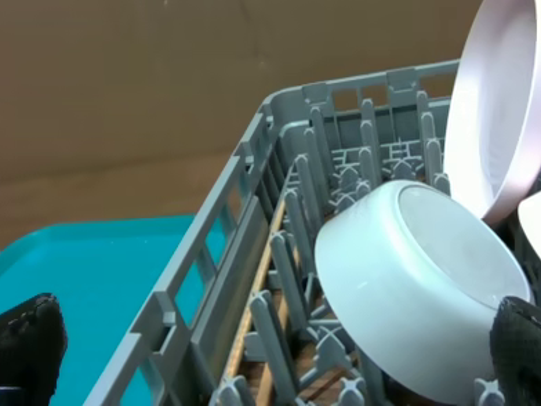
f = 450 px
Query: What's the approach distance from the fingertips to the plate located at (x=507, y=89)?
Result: 256 millimeters
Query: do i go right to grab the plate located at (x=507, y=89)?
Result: yes
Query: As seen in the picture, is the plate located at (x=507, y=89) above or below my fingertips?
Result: above
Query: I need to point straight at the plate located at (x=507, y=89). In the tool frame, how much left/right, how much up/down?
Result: right: 172 millimeters and down: 23 millimeters
